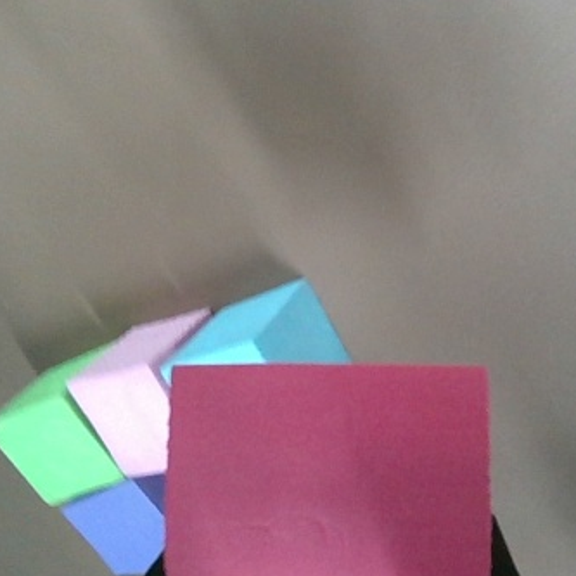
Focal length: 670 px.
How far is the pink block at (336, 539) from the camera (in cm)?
12.0
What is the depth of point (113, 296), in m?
0.39
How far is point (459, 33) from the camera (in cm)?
26.4
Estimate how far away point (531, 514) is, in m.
0.37
